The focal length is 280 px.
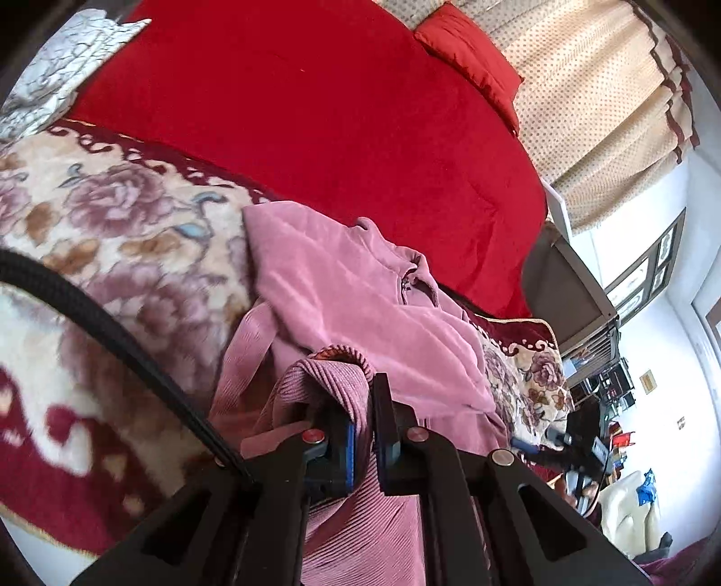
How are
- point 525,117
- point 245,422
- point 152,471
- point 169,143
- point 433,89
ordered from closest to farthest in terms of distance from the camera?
1. point 152,471
2. point 245,422
3. point 169,143
4. point 433,89
5. point 525,117

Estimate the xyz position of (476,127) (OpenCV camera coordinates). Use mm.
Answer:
(296, -461, 543)

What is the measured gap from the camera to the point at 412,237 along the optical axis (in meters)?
0.572

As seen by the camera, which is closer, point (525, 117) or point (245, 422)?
point (245, 422)

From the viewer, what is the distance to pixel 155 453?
0.382ft

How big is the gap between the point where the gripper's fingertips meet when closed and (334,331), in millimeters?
119

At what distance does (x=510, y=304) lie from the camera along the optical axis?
838mm

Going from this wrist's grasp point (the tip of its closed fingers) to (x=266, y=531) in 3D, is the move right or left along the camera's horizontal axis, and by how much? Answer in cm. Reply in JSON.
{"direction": "left", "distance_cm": 2.0}

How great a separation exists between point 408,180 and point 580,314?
909 millimetres

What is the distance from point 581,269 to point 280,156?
1189mm

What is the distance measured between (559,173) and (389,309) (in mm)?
1171

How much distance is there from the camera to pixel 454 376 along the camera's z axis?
11.58 inches

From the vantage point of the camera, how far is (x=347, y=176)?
0.470 meters

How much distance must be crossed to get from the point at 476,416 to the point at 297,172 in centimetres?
48.3

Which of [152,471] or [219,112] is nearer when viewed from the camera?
[152,471]

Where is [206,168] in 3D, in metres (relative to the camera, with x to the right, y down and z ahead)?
(-0.221, -0.203, 0.315)

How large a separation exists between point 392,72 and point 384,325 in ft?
1.757

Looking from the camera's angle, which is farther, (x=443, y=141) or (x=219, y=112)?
(x=443, y=141)

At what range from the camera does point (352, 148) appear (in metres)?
0.456

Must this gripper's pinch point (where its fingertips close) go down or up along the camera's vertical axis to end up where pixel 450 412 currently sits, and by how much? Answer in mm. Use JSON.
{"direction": "down", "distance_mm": 84}

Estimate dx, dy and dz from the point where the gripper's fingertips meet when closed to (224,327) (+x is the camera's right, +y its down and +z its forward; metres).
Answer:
(-0.108, -0.020, 0.072)

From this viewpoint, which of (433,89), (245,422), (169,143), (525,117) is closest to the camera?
(245,422)

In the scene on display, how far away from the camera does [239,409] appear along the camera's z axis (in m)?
0.174

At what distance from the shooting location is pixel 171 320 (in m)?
0.170

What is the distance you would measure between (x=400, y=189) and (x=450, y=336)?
332 mm

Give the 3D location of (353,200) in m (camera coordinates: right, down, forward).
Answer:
(-0.012, -0.205, 0.490)

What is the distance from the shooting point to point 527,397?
65.4 cm
